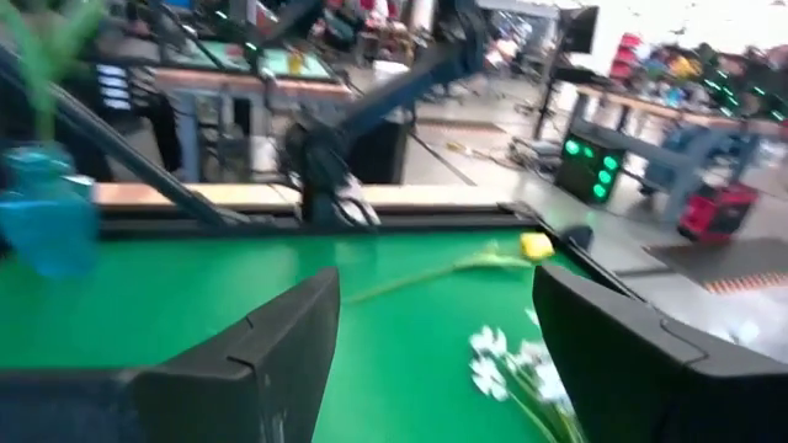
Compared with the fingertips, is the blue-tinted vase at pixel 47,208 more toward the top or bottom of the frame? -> top
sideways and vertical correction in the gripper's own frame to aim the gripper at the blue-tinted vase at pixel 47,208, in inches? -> 13.7 inches to the left; 2.8 inches down
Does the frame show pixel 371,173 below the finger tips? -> no
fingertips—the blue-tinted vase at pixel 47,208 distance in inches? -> 17.5 inches
